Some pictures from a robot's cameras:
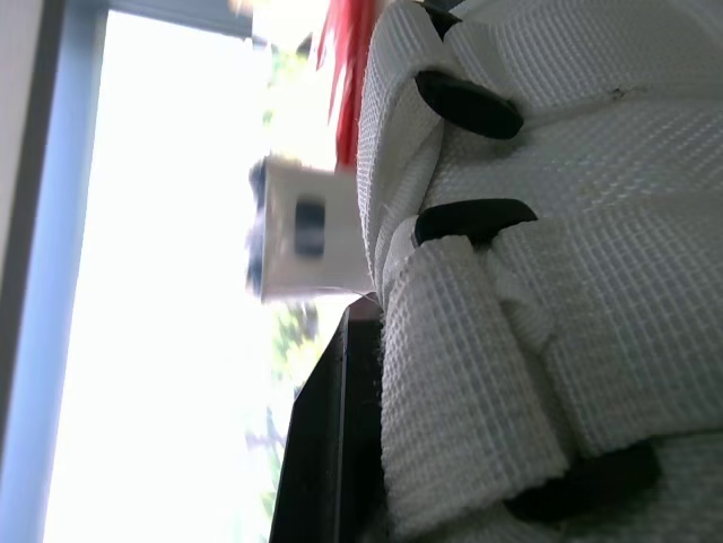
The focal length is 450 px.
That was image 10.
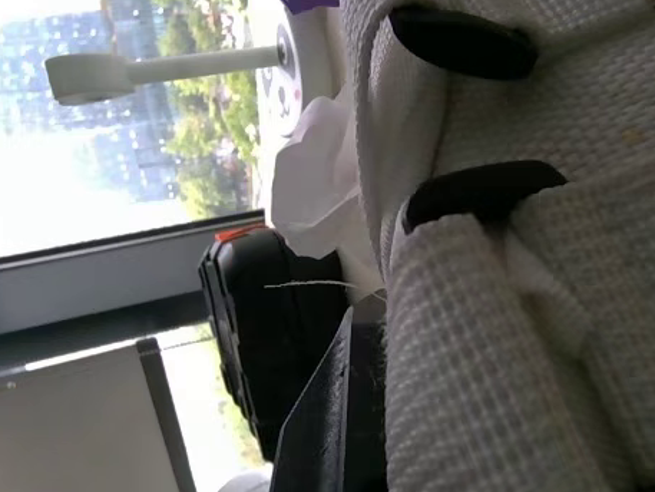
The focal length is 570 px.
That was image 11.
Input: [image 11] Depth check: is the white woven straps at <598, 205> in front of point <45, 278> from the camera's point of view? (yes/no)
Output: Yes.
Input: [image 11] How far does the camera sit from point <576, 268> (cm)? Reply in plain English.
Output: Roughly 5.3 centimeters.
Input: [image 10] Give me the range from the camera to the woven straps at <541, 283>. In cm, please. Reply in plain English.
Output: 5.5 centimeters.
